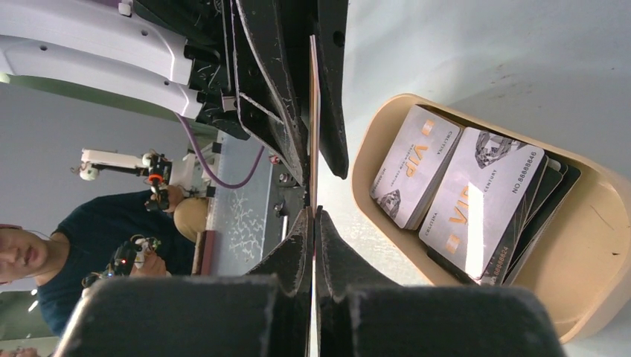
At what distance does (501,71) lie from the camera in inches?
8.86

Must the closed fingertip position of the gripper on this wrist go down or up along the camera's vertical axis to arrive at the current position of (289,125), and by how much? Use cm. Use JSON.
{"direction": "up", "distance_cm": 4.6}

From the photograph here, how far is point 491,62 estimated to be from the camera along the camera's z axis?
0.232m

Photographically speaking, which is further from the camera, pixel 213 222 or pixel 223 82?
pixel 213 222

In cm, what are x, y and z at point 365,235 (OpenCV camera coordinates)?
(4.8, 5.7, 32.3)

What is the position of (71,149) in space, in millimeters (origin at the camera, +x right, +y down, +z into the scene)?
(-1404, -165, 1808)

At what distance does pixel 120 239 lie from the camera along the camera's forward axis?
3.614 ft

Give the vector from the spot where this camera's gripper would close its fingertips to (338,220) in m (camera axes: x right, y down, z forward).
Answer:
(0.025, 0.031, 0.217)

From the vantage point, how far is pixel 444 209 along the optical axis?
22.0 centimetres

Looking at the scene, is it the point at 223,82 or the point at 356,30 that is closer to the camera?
the point at 223,82

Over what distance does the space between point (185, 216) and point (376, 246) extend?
2.506 ft

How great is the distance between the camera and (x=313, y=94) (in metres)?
0.177

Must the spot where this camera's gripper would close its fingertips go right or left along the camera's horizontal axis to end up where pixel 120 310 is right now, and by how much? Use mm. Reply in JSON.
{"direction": "left", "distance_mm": 18}

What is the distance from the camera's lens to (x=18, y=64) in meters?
0.310

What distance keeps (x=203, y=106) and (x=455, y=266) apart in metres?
0.319

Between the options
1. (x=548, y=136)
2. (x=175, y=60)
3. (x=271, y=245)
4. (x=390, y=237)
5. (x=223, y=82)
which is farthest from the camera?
(x=271, y=245)

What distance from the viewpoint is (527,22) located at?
0.214m

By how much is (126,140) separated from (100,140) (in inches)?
5.13

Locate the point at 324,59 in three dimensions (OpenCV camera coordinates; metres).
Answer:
(0.004, -0.067, 0.180)

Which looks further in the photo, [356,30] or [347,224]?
[356,30]

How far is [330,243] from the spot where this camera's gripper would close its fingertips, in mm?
49

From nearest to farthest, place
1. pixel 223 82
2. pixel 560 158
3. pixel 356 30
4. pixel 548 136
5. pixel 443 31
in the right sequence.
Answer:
pixel 560 158, pixel 548 136, pixel 443 31, pixel 223 82, pixel 356 30

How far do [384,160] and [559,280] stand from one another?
0.494 feet

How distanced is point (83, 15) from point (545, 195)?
36.1 centimetres

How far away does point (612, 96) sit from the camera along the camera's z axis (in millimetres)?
169

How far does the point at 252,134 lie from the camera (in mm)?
214

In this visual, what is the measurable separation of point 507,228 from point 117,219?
50.20 inches
